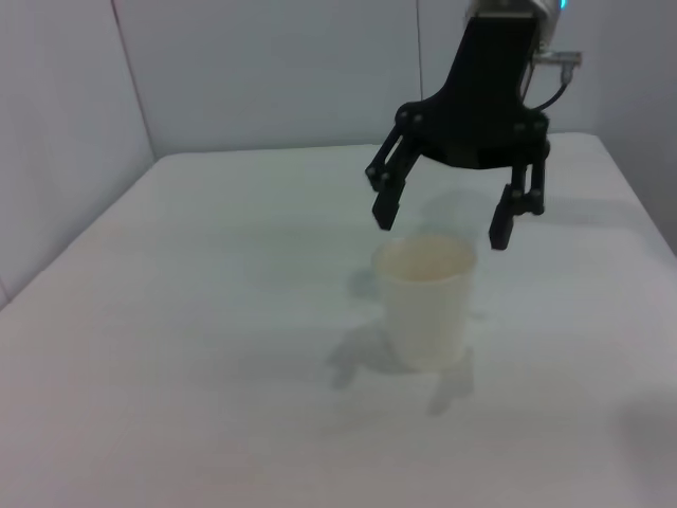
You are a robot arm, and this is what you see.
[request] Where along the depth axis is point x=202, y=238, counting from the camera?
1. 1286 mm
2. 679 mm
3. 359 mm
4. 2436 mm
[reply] 2
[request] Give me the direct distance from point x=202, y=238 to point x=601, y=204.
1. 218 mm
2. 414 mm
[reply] 2
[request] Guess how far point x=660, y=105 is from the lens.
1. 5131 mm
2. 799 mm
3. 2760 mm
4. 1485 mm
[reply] 2
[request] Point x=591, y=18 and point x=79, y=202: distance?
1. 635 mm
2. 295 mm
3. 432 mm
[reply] 1
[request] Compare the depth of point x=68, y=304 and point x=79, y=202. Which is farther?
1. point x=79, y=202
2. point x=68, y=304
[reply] 1
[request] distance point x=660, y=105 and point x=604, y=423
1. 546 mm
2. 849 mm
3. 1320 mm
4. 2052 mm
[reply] 1
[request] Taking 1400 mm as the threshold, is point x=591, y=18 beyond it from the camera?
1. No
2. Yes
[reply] 1
